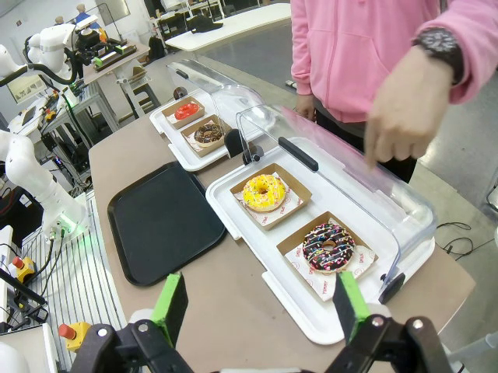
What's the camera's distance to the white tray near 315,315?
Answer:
Around 43.2 cm.
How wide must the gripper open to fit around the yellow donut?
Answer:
Around 9.2 cm.
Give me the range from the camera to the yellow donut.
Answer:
Around 62.0 cm.
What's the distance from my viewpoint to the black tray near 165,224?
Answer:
Around 65.7 cm.
